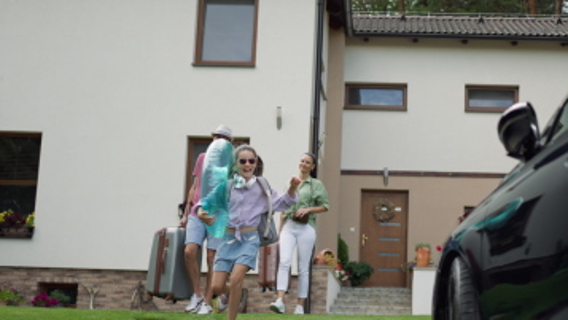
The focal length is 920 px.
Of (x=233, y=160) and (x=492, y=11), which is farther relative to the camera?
(x=492, y=11)

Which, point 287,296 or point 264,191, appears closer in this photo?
point 264,191

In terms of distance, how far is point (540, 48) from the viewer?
66.1 ft

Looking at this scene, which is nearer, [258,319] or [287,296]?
[258,319]

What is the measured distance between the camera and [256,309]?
48.3ft

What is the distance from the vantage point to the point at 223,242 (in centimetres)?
765

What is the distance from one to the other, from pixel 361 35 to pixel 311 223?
981 cm

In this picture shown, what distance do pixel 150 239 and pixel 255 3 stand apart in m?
4.57

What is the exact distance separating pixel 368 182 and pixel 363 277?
2317 millimetres

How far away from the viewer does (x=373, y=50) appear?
20.6 metres

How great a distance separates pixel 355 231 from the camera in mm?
20027

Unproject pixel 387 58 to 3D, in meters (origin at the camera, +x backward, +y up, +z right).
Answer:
(-20.46, 2.27, 2.31)

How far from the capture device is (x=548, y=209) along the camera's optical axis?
2.44 metres

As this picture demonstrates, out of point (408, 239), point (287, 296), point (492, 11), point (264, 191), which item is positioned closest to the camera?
point (264, 191)

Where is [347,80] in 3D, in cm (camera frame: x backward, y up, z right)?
(-2033, 176, 141)

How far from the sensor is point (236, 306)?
717cm

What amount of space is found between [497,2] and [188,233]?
23.8m

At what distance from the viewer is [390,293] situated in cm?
1794

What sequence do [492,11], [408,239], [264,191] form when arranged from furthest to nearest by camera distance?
[492,11], [408,239], [264,191]

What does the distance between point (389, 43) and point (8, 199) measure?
8.88m

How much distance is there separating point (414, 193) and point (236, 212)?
42.2 feet

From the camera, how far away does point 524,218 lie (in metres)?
2.64

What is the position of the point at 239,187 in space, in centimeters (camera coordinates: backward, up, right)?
(-766, -22, -37)
